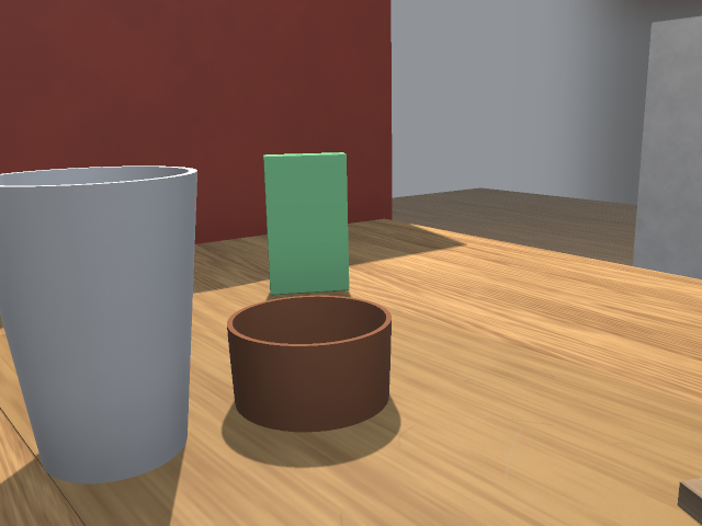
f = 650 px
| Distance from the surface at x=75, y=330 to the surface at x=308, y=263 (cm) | 25.8 centimetres |
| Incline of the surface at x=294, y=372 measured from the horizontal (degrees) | 88° |
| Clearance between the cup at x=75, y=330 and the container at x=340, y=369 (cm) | 1.9 centimetres |
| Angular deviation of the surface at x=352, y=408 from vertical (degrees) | 2° |
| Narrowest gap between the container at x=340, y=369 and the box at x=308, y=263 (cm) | 13.7 centimetres |
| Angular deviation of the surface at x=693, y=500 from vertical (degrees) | 1° |
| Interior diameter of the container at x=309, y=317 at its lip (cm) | 6.7 centimetres |
